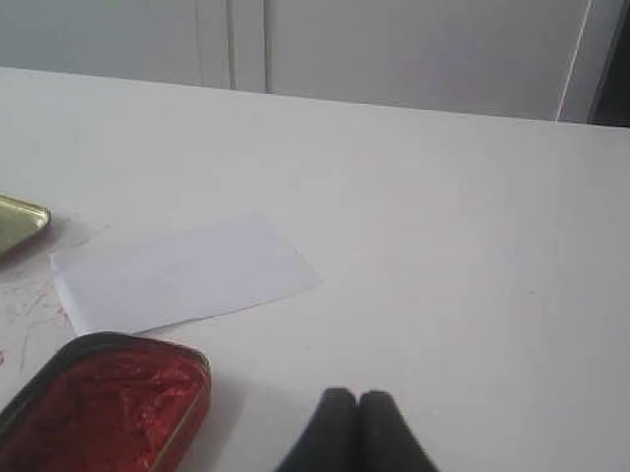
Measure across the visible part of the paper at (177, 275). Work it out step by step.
True size ~ 15.6 cm
Edges: (61, 298), (296, 253)
Apparent size = sqrt((296 - 61)**2 + (298 - 253)**2) = 239 px
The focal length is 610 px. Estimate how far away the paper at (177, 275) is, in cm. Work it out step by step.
Distance from the camera = focal length * true size / apparent size = 610 * 15.6 / 239 = 39.8 cm
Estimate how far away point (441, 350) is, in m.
0.370
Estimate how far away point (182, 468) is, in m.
0.293
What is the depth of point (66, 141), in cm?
57.3
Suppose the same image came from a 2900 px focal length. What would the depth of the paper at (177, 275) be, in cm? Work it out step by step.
Distance from the camera = focal length * true size / apparent size = 2900 * 15.6 / 239 = 189.3 cm
